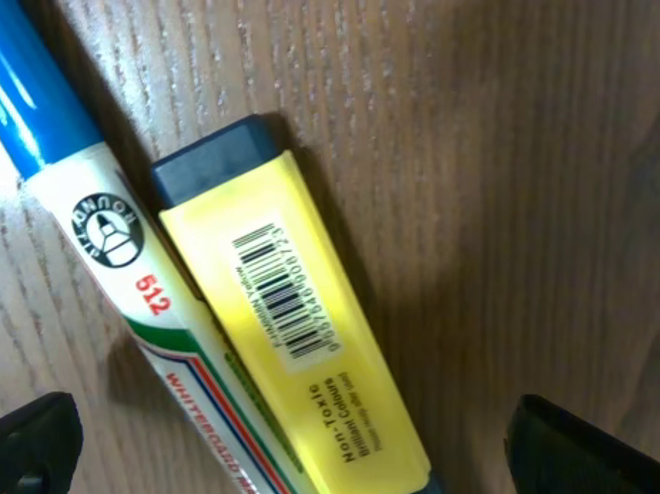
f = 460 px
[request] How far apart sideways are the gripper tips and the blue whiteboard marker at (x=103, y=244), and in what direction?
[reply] left by 3.2 centimetres
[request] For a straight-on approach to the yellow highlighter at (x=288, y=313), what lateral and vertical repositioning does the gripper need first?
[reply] right by 0.1 centimetres; up by 2.5 centimetres
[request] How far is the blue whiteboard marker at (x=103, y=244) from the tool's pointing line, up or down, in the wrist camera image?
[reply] up by 3.9 centimetres
